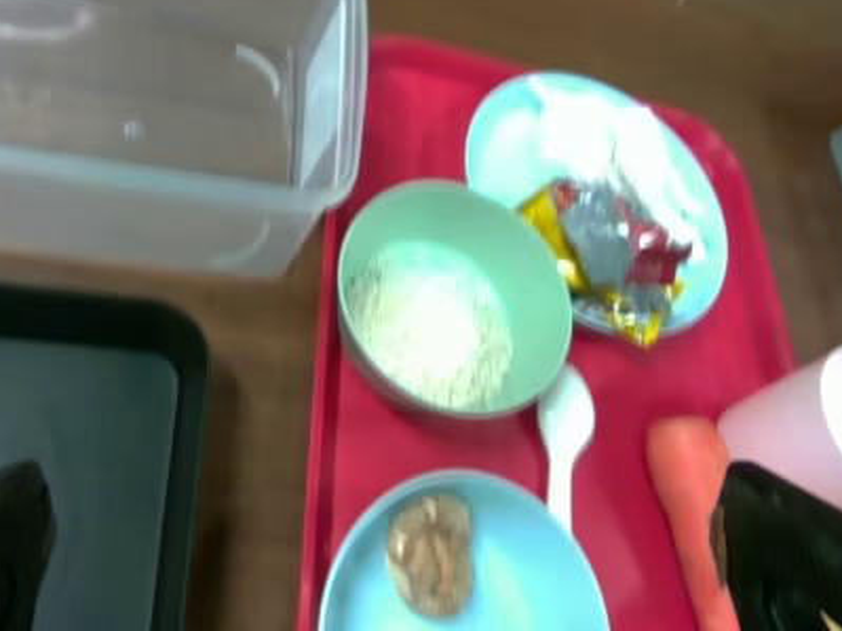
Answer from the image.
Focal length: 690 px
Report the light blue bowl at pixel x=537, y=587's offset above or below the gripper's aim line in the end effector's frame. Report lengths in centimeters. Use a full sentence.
In the gripper frame, the vertical correction needed to align with the light blue bowl at pixel x=537, y=587 is 18.6 cm down.
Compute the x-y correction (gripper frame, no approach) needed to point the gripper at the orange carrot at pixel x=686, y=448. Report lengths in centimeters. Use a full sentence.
The alignment correction needed for the orange carrot at pixel x=686, y=448 in the gripper frame is 14.9 cm to the right and 16.5 cm down.
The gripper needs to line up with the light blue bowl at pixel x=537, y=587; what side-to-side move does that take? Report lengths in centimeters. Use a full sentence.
The arm's lateral step to align the jaws with the light blue bowl at pixel x=537, y=587 is 6.4 cm to the right.
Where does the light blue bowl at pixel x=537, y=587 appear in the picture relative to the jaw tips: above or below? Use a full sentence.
In the picture, the light blue bowl at pixel x=537, y=587 is below the jaw tips.
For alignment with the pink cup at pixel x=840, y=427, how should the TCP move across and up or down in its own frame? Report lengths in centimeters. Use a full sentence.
To center the pink cup at pixel x=840, y=427 on the tool axis, the gripper moves 20.8 cm to the right and 13.6 cm down.
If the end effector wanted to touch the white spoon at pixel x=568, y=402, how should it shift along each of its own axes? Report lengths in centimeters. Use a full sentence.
The hand-frame displacement from the fingertips to the white spoon at pixel x=568, y=402 is 9.5 cm to the right, 15.5 cm down and 21.7 cm forward.
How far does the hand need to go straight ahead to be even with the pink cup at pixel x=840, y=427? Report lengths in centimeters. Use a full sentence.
Ignoring sideways offset, the pink cup at pixel x=840, y=427 is ahead of the fingertips along the gripper's pointing direction by 17.4 cm.
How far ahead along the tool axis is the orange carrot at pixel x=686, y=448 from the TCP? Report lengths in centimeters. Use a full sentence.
Along the gripper's pointing direction, the orange carrot at pixel x=686, y=448 lies ahead of the fingertips by 19.2 cm.
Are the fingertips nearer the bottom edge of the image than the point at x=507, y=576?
No.
